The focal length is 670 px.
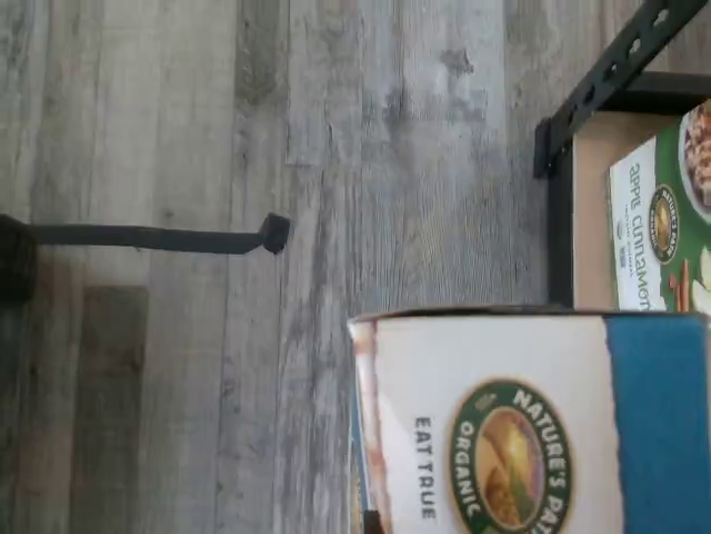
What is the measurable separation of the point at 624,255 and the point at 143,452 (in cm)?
40.9

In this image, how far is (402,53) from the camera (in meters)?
0.618

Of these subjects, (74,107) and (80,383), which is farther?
(74,107)

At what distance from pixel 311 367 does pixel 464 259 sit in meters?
0.164

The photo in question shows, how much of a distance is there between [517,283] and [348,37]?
0.272 metres

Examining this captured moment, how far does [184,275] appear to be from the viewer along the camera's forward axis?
582mm

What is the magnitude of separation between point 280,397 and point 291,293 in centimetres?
8.9

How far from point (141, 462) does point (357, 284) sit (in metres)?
0.232

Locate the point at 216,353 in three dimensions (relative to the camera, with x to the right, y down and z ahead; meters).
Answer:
(-0.127, 0.063, 0.571)

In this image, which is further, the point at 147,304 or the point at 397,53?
the point at 397,53

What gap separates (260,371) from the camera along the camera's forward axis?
22.42 inches

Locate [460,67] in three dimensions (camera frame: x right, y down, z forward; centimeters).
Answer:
(8.8, -19.4, 61.7)

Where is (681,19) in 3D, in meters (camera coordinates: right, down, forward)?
(0.171, -0.140, 0.364)

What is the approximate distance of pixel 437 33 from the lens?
62.2 cm

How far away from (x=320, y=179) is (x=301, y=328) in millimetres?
134

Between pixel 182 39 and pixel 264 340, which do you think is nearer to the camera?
pixel 264 340

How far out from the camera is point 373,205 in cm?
59.5

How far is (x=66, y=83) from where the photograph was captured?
60.7 cm

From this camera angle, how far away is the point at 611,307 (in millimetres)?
506

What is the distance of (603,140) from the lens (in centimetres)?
52.3

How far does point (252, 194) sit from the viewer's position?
594 mm
